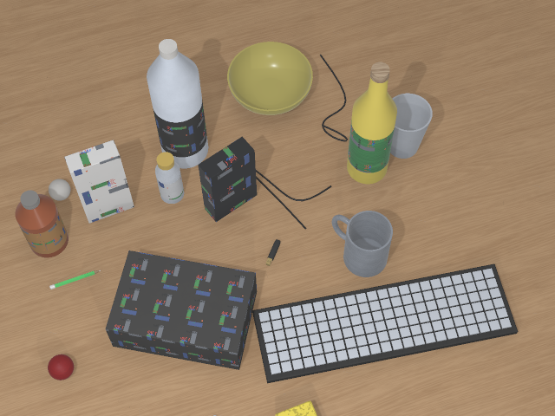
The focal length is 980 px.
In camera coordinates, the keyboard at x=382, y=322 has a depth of 5.5 feet.
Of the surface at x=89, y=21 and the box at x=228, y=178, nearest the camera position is the box at x=228, y=178.
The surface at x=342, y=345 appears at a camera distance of 5.4 feet.
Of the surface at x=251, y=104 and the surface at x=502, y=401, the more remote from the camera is the surface at x=251, y=104.
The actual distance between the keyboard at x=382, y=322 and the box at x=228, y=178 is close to 1.2 feet.
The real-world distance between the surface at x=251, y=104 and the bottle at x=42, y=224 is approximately 1.6 feet.
